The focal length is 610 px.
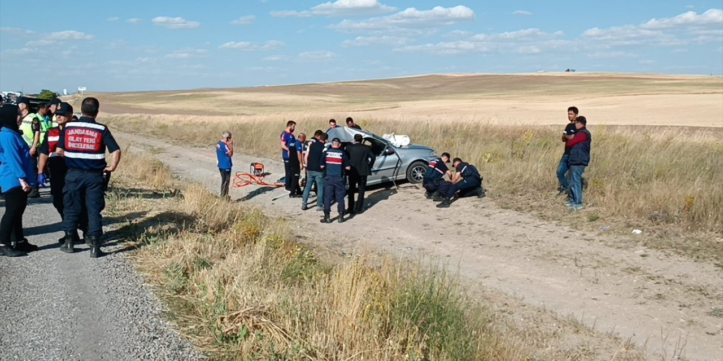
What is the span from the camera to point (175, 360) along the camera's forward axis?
411 centimetres

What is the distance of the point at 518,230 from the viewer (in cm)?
1145

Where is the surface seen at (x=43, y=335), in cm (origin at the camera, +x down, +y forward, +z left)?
(111, 440, 228)

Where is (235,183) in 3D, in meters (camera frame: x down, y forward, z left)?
(0.07, 16.83, 3.46)

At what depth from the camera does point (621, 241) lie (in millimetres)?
10305

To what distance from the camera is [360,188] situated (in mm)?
13352

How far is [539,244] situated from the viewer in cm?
1064

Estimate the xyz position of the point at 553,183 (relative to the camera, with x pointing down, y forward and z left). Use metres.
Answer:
(0.07, 13.45, -4.21)

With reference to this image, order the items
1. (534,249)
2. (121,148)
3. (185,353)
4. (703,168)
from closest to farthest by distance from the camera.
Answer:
1. (185,353)
2. (534,249)
3. (703,168)
4. (121,148)

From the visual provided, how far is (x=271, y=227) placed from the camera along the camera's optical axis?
913 cm

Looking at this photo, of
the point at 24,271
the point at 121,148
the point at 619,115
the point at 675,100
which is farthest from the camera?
the point at 675,100

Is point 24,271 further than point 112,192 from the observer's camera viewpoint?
No

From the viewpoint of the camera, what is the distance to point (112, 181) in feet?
45.7

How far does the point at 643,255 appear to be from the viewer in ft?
31.6

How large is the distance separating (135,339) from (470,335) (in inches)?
98.8

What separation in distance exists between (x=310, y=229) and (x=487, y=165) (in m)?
5.43

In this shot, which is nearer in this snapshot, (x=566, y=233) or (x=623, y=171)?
(x=566, y=233)

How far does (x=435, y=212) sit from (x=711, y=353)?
6.88m

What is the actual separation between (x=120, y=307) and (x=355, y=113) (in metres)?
37.2

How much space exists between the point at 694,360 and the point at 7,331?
6.55 m

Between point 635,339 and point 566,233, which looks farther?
point 566,233

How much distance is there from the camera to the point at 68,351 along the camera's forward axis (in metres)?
4.16

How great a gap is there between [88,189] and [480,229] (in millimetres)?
7452
